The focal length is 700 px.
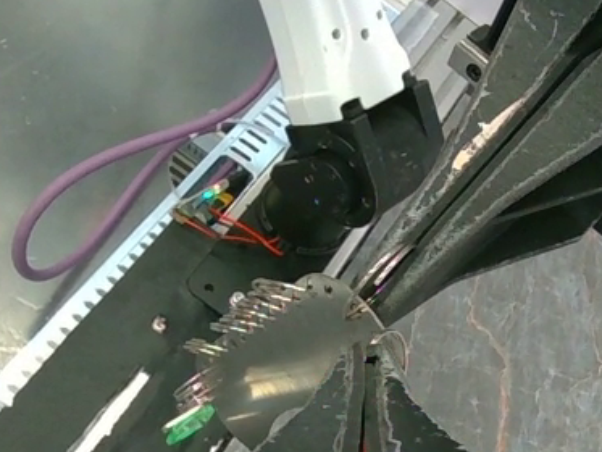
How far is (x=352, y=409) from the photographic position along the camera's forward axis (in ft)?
0.350

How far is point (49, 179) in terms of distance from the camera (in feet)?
1.565

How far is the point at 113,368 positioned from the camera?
16.88 inches

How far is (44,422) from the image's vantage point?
0.403 meters

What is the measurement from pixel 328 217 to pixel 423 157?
67mm

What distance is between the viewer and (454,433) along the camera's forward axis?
18.75 inches

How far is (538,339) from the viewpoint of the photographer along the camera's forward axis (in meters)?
0.536

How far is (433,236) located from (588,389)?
1.428ft

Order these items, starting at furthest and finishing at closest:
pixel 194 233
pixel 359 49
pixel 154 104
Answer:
pixel 154 104 → pixel 194 233 → pixel 359 49

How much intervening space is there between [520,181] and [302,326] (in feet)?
0.204

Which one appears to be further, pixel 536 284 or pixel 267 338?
pixel 536 284

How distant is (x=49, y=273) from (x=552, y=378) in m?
0.368

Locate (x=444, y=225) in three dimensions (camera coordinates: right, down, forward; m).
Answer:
(0.034, 0.000, 0.160)

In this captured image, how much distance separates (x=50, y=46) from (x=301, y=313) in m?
0.425

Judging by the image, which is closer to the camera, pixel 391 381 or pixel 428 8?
pixel 391 381

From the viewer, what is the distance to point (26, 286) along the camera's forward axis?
0.439 m

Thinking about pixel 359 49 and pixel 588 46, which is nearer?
pixel 588 46

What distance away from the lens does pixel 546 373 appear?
1.715 ft

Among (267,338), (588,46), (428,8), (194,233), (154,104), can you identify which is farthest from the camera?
(428,8)

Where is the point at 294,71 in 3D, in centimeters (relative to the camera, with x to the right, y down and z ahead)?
(-0.2, -8.3, 39.0)

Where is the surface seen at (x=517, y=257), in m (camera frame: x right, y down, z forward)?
(0.061, 0.009, 0.192)

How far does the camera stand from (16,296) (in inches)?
17.12

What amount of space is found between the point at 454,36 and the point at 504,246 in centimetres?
52.6
